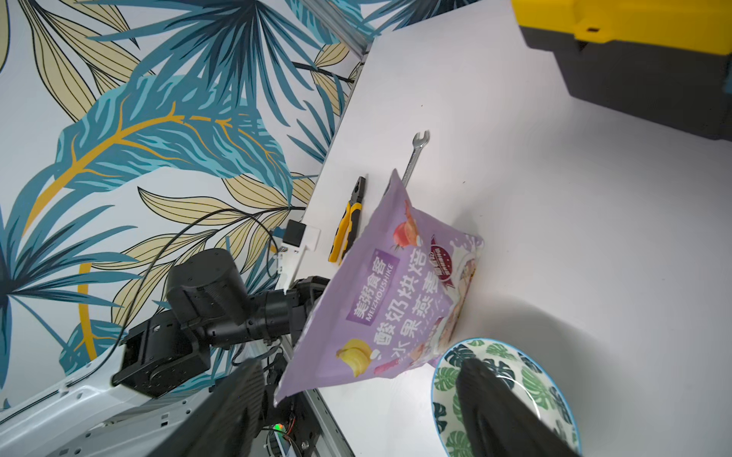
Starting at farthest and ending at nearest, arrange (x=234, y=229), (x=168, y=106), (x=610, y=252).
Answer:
(x=234, y=229) > (x=168, y=106) > (x=610, y=252)

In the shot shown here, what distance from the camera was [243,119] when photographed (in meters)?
0.609

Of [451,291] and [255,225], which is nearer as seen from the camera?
[451,291]

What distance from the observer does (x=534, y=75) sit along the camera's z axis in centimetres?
33.7

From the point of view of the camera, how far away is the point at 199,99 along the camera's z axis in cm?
55.1

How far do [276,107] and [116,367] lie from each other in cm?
55.7

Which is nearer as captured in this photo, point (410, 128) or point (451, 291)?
point (451, 291)

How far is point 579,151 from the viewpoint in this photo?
0.281 meters

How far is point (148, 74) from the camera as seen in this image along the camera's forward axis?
1.619ft

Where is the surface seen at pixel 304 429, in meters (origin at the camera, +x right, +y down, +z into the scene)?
(-0.097, 0.340, 0.457)

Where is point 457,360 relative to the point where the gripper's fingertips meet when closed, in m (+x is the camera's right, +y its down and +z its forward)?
(0.103, 0.083, 0.178)

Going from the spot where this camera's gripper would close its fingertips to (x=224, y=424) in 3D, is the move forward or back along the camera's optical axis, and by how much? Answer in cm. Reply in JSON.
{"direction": "back", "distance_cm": 2.4}

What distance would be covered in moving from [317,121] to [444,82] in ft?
1.244

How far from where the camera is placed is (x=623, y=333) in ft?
0.739

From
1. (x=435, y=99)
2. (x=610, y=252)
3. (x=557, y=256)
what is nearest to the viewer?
(x=610, y=252)

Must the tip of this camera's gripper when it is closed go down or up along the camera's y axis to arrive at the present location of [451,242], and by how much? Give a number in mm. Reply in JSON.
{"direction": "up", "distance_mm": 33}

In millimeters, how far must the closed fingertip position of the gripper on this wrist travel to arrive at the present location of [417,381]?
302

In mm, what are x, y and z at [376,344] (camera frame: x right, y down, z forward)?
(14, 92, 212)

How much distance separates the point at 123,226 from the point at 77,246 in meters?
0.078

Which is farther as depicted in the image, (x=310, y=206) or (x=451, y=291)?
(x=310, y=206)

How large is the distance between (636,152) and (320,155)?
64.2cm

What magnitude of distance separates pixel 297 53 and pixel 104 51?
36.8cm

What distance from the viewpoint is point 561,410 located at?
0.211m

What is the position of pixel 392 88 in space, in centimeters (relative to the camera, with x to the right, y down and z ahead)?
(7.0, -27.0, 54.6)

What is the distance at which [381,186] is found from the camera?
19.47 inches

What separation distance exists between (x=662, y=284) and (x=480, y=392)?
0.257 meters

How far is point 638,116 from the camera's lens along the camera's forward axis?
249mm
